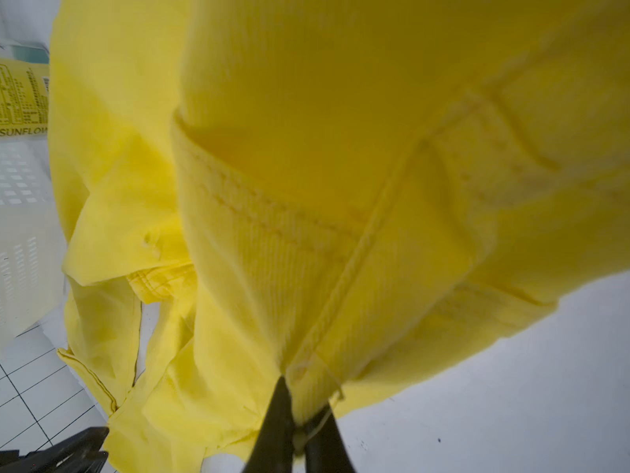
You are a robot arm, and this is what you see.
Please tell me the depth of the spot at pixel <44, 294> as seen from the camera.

383 mm

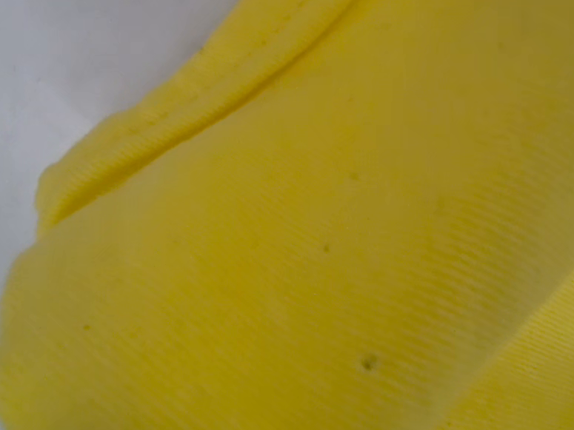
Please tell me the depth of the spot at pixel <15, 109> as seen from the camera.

131 mm

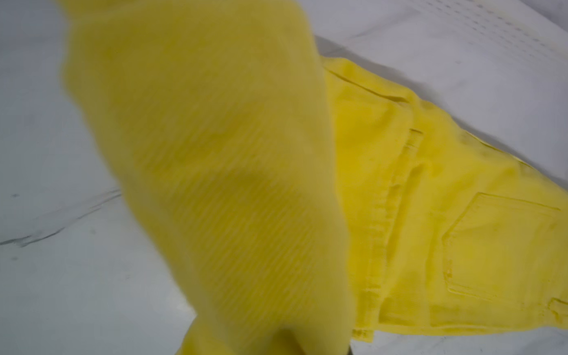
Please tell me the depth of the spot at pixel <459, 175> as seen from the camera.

271 mm

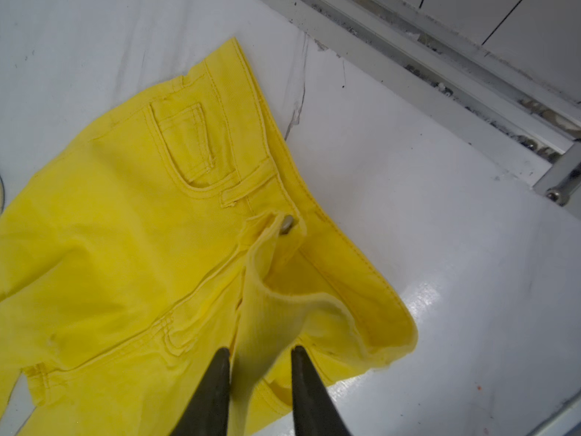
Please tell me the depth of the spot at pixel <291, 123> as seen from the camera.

208 mm

